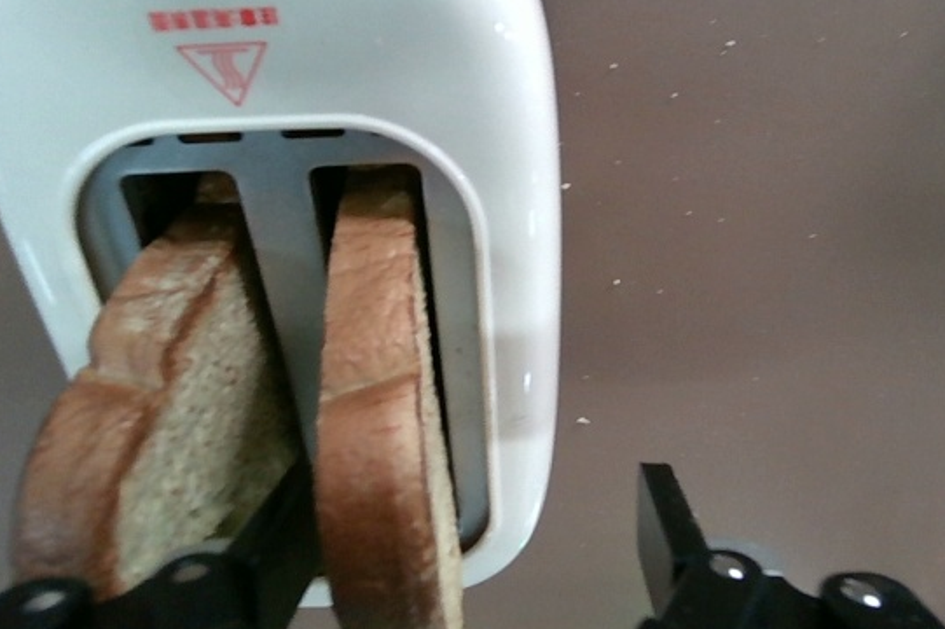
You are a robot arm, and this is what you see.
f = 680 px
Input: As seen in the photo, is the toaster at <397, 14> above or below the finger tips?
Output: above
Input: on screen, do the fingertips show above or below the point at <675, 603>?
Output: above
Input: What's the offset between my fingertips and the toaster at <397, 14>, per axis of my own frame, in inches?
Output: left by 0.6 inches, up by 4.2 inches and back by 0.9 inches
